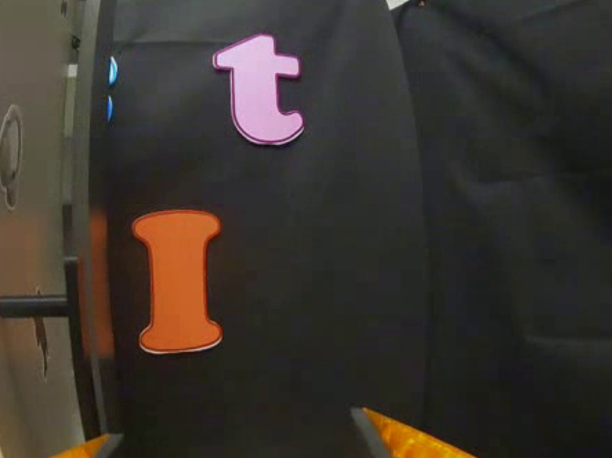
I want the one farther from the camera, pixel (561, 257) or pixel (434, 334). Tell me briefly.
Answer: Probably pixel (434, 334).
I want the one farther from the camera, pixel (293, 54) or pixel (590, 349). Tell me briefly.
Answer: Probably pixel (293, 54).
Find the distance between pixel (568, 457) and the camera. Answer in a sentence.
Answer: It's 36 cm away.
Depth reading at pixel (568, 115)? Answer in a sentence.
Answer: Its depth is about 38 cm.
